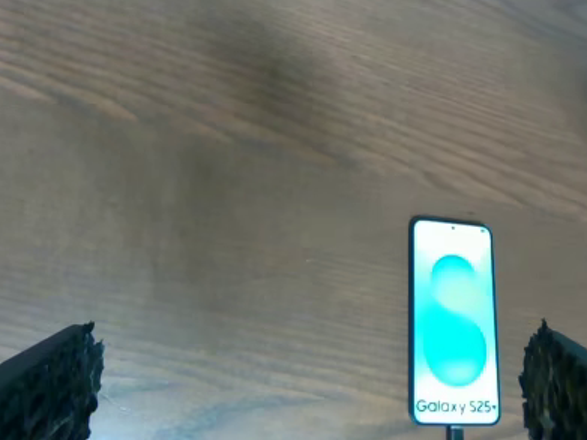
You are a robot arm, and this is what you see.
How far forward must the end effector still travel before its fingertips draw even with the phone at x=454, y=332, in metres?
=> 0.225 metres
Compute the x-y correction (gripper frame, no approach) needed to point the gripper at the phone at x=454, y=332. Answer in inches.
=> right: 4.3 inches / down: 8.1 inches
